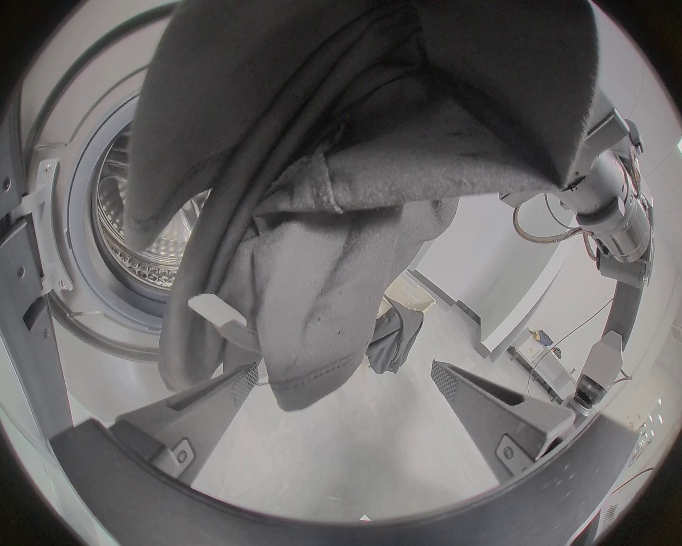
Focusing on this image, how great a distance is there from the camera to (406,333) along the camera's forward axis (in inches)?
19.88

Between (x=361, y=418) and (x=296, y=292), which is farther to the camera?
(x=361, y=418)

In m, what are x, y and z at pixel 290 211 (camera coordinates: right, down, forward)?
(-0.019, -0.023, 0.066)

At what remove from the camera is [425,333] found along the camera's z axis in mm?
1215

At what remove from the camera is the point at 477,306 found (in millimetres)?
2053

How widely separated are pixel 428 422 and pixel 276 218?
2.992 feet

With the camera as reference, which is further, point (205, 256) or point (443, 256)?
point (443, 256)

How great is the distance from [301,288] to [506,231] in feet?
8.71

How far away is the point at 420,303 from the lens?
0.81 m

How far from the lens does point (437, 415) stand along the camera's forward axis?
2.093 feet

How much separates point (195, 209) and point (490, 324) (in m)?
2.30

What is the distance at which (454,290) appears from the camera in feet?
6.89

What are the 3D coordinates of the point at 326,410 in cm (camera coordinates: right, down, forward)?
(-4.5, 43.9, 49.8)

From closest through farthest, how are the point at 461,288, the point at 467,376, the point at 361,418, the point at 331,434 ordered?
the point at 467,376 < the point at 331,434 < the point at 361,418 < the point at 461,288

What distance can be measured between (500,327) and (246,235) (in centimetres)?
192.3

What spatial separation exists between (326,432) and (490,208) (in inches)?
101.17

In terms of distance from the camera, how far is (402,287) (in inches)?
34.38

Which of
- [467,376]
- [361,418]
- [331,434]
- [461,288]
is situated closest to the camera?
[467,376]

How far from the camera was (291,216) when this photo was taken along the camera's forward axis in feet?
0.22

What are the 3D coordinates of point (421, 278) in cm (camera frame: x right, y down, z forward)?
(106.9, 8.2, 233.8)

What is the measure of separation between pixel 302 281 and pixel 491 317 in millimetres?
2377

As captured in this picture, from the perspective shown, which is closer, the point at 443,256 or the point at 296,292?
the point at 296,292

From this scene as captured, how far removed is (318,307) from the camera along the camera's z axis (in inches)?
3.08
